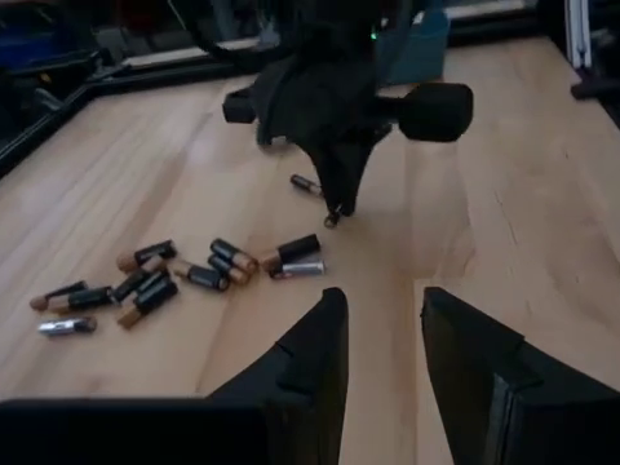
Camera-to-pixel x=293, y=358 range?
Answer: The z-distance from the camera to pixel x=293, y=358 is 69 mm.
Give the depth of pixel x=610, y=94 relative to the camera.
Answer: Seen from the camera, pixel x=610, y=94 lies at a depth of 411 mm.
What depth would a depth sensor at the camera report for pixel x=56, y=185?
Answer: Seen from the camera, pixel x=56, y=185 lies at a depth of 524 mm.
Pixel x=496, y=342 or pixel x=96, y=60, which one's closer?
Answer: Of pixel x=96, y=60 and pixel x=496, y=342, the camera is closer to pixel x=496, y=342.
Camera distance of pixel x=4, y=79?
Answer: The camera depth at pixel x=4, y=79 is 2377 mm.
